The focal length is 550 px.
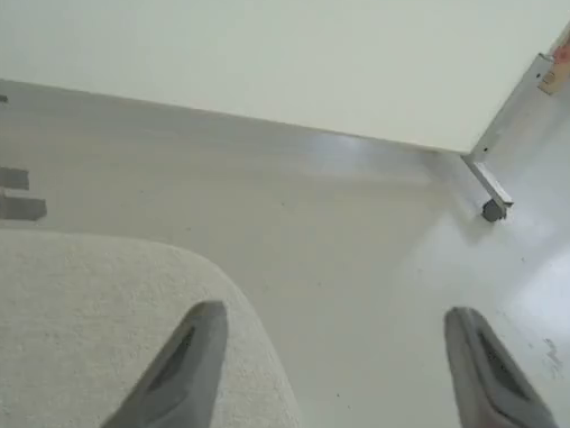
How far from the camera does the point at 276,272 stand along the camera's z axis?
96.5cm

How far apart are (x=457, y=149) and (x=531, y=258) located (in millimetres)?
316

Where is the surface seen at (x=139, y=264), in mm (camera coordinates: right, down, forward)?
(-104, 37, 406)

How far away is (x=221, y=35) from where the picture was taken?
976mm

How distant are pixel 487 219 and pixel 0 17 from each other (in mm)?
1069

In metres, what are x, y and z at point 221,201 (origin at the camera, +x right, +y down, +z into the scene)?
(-0.115, -0.021, 1.043)

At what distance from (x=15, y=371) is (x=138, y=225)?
629mm

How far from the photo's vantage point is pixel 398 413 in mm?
835

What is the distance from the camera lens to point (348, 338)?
35.88 inches

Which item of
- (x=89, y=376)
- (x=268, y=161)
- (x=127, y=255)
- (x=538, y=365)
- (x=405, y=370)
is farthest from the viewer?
(x=268, y=161)

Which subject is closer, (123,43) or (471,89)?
(123,43)

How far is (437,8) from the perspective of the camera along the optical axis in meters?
1.061

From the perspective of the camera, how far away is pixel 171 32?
0.950 metres

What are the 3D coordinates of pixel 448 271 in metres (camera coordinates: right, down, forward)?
(0.341, 0.120, 1.130)

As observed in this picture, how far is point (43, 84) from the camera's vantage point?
37.32 inches

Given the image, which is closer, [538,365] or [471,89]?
[538,365]

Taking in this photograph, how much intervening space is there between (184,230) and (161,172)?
150 millimetres

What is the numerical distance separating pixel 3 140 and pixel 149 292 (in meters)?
0.703

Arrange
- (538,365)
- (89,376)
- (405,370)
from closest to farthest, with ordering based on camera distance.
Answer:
(89,376)
(405,370)
(538,365)

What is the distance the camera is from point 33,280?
1.183 ft

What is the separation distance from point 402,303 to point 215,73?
53.8 centimetres

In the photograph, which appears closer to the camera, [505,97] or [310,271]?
[310,271]

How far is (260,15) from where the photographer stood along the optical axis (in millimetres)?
974
